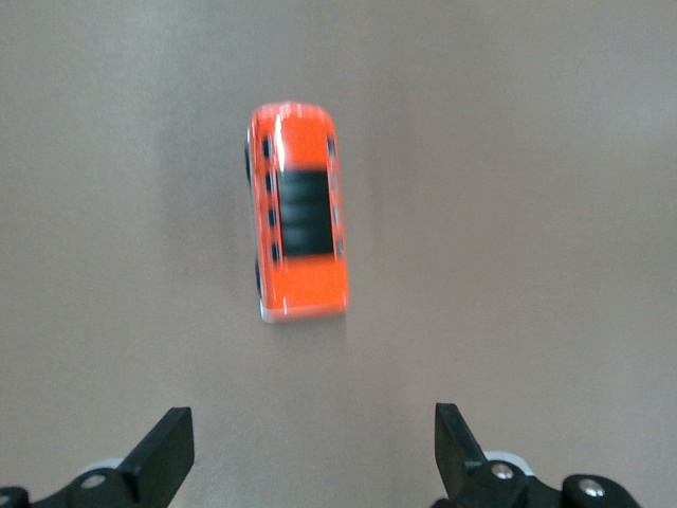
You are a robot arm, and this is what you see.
Estimate, in the real 3D scene, the distance from the point at <489, 168> to the point at <234, 153>.

181 mm

Can you tell how far the point at <237, 443> is from the camera?

251 mm

For the point at <357, 19> and the point at <324, 295>, which is farther from the camera?

The point at <357, 19>

How far from the point at <324, 295> is the point at <395, 463>?

134 mm

